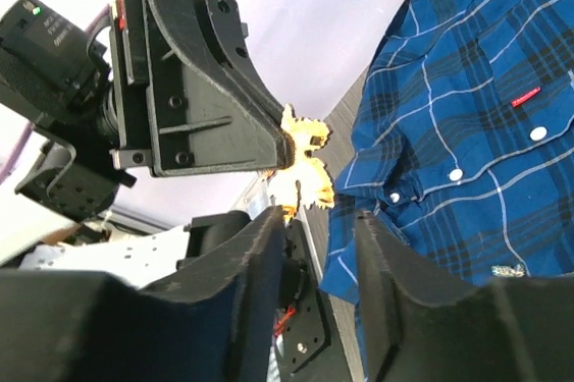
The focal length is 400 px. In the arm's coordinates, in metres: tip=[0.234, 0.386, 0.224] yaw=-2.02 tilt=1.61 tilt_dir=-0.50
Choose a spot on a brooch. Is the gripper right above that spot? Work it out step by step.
Brooch: pixel (302, 165)
Spot straight below the gripper: (565, 348)
Offset right in the image ≈ -0.001 m
Offset up in the image ≈ 0.024 m
Image right, in the arm's axes = (cos(yaw), sin(yaw)) = (cos(-2.02), sin(-2.02)) = (-0.434, -0.901)
Image up, in the arm's axes = (-sin(yaw), cos(yaw)) = (0.901, -0.434)
Move = offset right × image right + offset up × image up = -0.001 × (-0.434, -0.901) + 0.024 × (0.901, -0.434) = (0.022, -0.010) m
Target = tip + move = (0.234, 0.386) + (0.022, -0.010) = (0.256, 0.376) m
Distance to move = √(0.022² + (-0.010)²) = 0.024 m
Lined up (within 0.02 m)? 0.024 ≥ 0.02, so no
